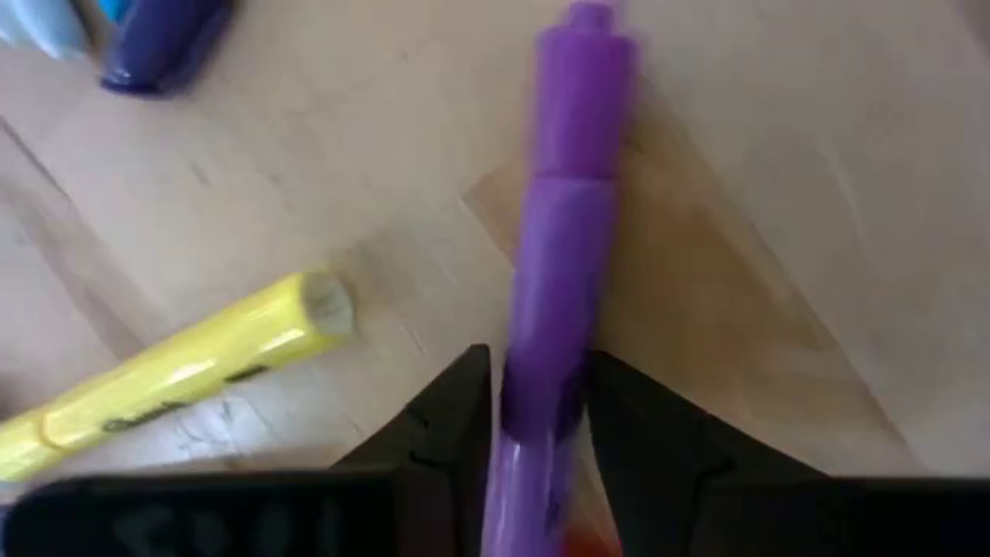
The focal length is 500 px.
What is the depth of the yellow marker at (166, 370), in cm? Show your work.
Actual size ≈ 1.7 cm
Edge pixels: (155, 344), (182, 406)
Size in the image = sqrt((182 - 155)^2 + (406 - 344)^2) = 68 px
Distance = focal length * actual size / size in the image = 500 * 1.7 / 68 = 12.5 cm
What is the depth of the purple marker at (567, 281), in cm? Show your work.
Actual size ≈ 1.6 cm
Edge pixels: (516, 276), (599, 285)
Size in the image = sqrt((599 - 516)^2 + (285 - 276)^2) = 83 px
Distance = focal length * actual size / size in the image = 500 * 1.6 / 83 = 9.6 cm
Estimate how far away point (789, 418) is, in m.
0.10
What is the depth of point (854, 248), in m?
0.09
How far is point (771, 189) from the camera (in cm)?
9.3
